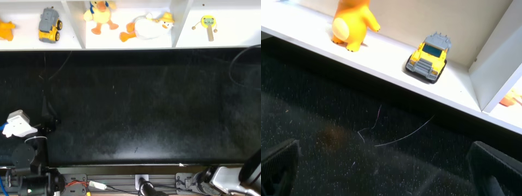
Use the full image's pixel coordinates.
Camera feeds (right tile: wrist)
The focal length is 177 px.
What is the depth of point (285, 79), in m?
0.366
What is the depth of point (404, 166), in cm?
27.6
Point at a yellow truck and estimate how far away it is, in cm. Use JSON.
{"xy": [430, 53], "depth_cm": 29.7}
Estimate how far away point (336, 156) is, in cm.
25.9
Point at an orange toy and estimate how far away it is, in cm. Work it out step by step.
Position in the image: (351, 22)
Opposite edges: (332, 26), (379, 26)
Span in pixels = 379 - 332 = 47 px
Actual span ≈ 8.7 cm
Depth = focal length × actual span / span in pixels = 177 × 8.7 / 47 = 32.8 cm
